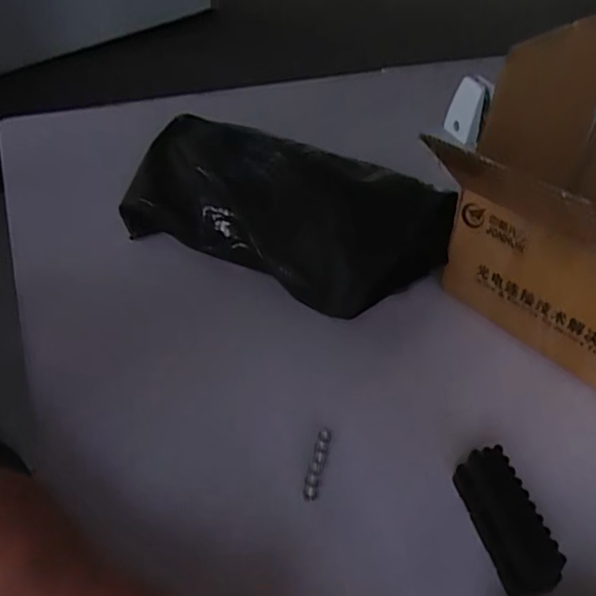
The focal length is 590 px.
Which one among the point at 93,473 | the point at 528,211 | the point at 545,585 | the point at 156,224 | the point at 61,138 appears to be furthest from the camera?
the point at 61,138

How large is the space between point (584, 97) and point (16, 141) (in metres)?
0.56

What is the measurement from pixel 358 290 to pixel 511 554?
0.738 feet

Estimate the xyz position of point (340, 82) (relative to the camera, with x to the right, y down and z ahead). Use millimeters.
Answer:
(53, -267, 729)

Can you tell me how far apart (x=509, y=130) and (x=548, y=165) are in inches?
3.40

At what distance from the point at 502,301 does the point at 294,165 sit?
184 mm

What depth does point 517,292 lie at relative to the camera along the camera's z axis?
1.290ft

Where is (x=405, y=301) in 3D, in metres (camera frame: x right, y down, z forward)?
(0.078, 0.003, 0.429)

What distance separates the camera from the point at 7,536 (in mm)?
261

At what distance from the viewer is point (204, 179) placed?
45.8 cm

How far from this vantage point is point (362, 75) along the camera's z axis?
74.4cm

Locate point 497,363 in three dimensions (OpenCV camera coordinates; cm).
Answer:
(13.6, 4.5, 40.3)

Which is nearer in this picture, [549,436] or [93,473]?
[93,473]

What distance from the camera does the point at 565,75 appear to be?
0.40 meters

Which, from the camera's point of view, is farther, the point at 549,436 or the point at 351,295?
the point at 351,295

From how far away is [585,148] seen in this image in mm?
483

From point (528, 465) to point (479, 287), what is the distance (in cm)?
12.2

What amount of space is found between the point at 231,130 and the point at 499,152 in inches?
8.33

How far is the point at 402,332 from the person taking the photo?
1.357ft

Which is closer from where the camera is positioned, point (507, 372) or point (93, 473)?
point (93, 473)

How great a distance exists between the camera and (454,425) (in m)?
0.38

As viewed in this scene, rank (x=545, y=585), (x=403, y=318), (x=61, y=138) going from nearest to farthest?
1. (x=545, y=585)
2. (x=403, y=318)
3. (x=61, y=138)

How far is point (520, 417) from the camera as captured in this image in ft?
1.26
